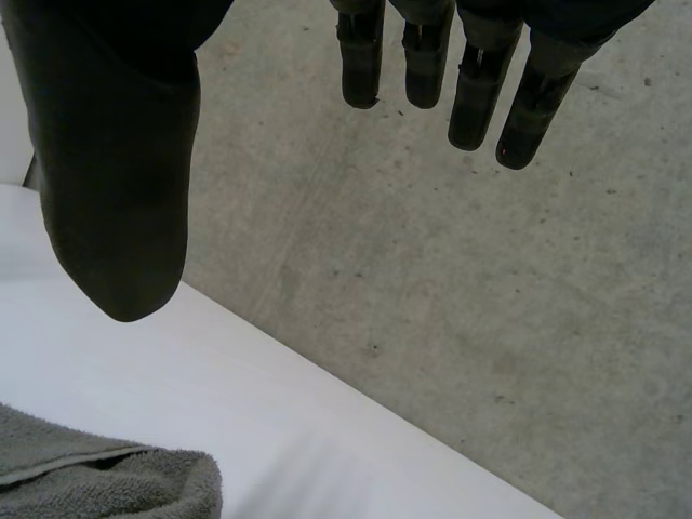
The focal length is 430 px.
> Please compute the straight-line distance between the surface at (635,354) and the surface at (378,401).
Around 37.5 centimeters
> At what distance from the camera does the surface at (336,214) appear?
Around 69.9 centimeters
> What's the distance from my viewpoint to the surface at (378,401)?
Around 68.9 centimeters
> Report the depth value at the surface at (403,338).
Around 67.6 centimeters
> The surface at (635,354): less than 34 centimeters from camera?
No
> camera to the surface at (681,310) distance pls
Around 56.5 centimeters
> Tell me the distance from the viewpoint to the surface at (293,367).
Around 66.9 centimeters
